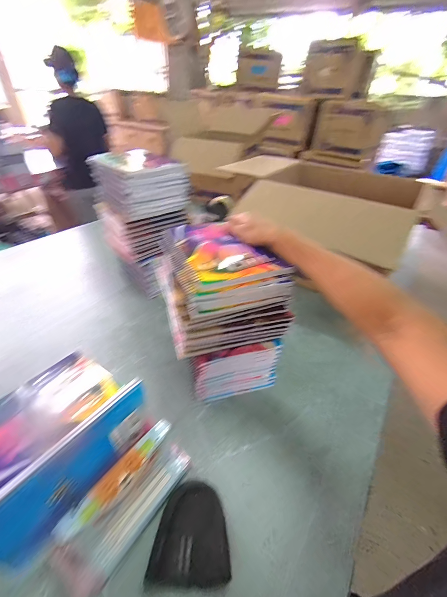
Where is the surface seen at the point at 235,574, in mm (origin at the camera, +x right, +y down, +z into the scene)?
(15, 345, 335)

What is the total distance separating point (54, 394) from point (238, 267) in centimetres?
37.0

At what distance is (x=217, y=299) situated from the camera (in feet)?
1.240

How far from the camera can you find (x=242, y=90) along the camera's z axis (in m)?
2.008

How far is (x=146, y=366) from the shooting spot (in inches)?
23.11

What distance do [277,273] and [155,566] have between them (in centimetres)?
41.2

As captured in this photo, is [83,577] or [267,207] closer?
[83,577]

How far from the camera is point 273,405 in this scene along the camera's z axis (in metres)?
0.530

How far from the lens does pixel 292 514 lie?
39.7 cm

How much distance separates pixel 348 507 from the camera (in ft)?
1.325

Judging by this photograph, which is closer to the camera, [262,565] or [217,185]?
[262,565]

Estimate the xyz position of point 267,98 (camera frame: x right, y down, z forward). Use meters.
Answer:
(0.309, -1.401, 1.875)

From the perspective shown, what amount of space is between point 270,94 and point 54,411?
2.198 m

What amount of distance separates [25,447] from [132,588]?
232 millimetres

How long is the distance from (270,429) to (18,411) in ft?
1.386

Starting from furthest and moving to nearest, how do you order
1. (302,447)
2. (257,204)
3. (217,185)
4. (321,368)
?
(217,185), (257,204), (321,368), (302,447)

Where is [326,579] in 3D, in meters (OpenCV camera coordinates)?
(0.133, 0.361, 0.344)

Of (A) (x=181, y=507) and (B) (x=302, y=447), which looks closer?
(A) (x=181, y=507)

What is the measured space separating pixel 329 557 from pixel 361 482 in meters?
0.120

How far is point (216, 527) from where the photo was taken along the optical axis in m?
0.364

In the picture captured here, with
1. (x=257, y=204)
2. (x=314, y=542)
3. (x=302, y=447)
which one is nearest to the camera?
(x=314, y=542)

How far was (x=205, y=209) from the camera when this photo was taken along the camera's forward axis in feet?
3.851

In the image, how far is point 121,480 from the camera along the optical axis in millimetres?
312
